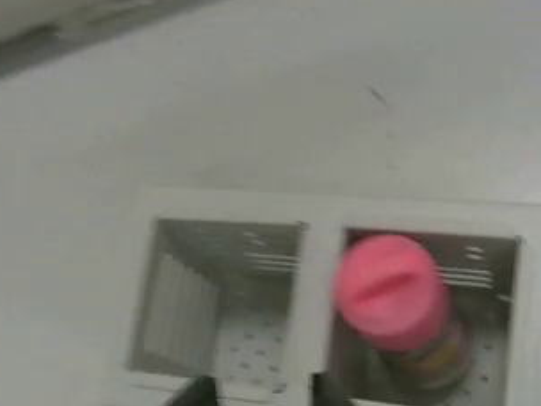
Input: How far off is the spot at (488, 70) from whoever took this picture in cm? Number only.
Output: 45.8
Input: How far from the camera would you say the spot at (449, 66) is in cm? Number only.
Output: 46.7
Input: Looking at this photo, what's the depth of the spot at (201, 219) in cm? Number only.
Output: 32.6
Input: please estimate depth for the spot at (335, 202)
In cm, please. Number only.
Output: 31.1
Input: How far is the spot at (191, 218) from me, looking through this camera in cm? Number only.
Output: 32.8
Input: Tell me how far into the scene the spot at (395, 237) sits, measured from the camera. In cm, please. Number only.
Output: 27.7
